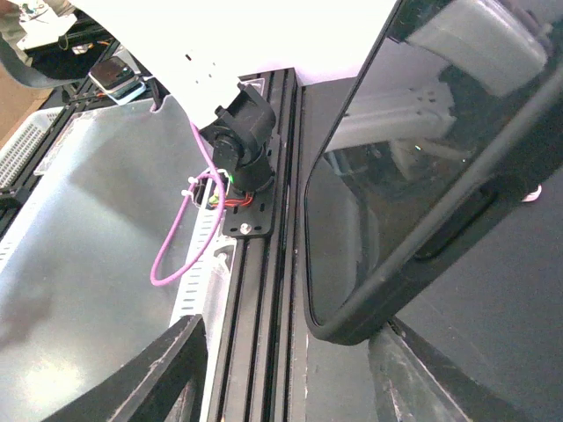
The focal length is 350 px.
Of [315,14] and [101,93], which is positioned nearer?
[315,14]

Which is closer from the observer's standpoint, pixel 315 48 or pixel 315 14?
pixel 315 14

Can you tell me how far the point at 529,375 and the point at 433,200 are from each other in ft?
1.149

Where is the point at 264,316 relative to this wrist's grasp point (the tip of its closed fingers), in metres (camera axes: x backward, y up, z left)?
(-0.305, -0.088, 0.019)

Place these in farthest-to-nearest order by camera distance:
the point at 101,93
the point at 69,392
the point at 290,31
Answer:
1. the point at 101,93
2. the point at 290,31
3. the point at 69,392

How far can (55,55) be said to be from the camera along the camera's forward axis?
1.197m

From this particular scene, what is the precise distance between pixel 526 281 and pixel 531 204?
0.105 m

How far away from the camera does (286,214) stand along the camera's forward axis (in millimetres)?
490

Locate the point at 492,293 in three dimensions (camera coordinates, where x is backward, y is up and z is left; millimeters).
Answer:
(-356, -85, -224)

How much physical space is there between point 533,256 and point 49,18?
1.462 m

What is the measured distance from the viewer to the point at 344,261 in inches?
3.56

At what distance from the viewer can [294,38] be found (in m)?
0.653

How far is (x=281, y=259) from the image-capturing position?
1.464 ft

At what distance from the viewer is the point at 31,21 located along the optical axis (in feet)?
3.656

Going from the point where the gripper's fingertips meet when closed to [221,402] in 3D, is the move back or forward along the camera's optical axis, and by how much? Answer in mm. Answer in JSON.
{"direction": "forward", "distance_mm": 261}

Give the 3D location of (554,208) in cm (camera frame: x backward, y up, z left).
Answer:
(-39.5, 0.4, -32.1)

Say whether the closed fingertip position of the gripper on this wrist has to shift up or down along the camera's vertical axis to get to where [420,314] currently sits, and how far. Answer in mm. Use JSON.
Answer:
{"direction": "down", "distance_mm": 75}

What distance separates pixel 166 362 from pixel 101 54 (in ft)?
4.404

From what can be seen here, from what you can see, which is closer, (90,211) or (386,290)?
(386,290)

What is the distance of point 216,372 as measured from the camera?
0.375 meters

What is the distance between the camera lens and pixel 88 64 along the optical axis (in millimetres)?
1181

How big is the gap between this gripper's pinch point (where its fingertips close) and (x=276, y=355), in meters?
0.305

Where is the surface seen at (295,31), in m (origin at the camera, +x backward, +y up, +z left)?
(-0.642, 0.340, -0.032)

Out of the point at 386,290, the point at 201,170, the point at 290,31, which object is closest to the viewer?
the point at 386,290

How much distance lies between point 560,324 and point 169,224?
1.599 ft

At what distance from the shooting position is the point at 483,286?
1.191ft

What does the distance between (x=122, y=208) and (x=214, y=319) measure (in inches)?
10.99
